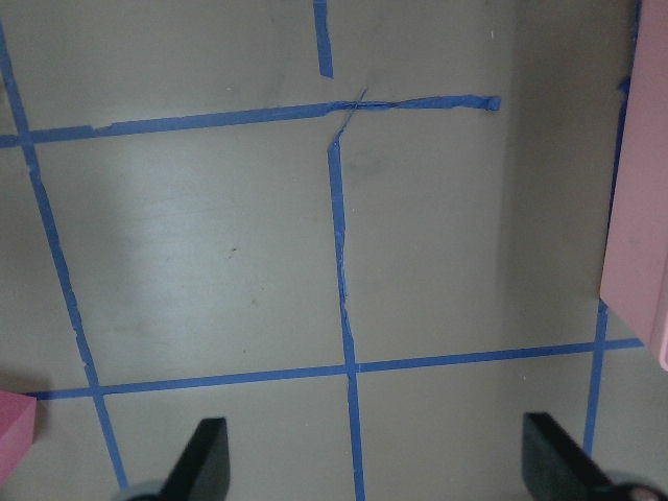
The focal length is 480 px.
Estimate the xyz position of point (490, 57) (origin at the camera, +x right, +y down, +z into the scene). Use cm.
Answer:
(12.0, -15.0, 37.4)

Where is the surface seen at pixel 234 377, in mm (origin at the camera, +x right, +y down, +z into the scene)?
(-95, 119, 459)

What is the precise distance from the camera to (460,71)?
37.7 centimetres

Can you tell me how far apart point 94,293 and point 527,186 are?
1.267 ft

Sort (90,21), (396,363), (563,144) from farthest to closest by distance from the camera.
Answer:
(396,363)
(563,144)
(90,21)

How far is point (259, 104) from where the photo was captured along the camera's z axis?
0.38m

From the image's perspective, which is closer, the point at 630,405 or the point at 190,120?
the point at 190,120

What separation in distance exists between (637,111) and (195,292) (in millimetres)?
390

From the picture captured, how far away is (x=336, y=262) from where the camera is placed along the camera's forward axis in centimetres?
42.5

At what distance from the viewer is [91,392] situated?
459mm

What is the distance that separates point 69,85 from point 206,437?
1.128ft

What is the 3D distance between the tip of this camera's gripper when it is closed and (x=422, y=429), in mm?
353

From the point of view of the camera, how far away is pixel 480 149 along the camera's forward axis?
0.40 m

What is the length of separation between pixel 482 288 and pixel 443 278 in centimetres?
3.8

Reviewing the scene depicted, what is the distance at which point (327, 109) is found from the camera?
15.08 inches

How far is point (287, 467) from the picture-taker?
494 mm

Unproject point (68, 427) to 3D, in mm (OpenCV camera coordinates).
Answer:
(-260, 171, 471)

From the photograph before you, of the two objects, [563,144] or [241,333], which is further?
[241,333]

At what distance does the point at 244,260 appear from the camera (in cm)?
42.1

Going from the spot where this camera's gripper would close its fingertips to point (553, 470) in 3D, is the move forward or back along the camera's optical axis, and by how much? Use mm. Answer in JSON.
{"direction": "back", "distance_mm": 36}

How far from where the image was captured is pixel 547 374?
468 mm

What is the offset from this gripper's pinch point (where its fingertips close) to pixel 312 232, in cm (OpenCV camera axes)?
(-3.2, -7.5, 25.5)

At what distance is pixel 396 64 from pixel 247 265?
0.674ft

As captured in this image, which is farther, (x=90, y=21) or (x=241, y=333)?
(x=241, y=333)

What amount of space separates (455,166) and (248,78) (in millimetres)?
180

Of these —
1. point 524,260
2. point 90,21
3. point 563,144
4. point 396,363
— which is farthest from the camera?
point 396,363

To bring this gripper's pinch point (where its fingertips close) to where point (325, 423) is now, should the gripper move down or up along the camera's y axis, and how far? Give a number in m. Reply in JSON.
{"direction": "down", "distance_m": 0.111}
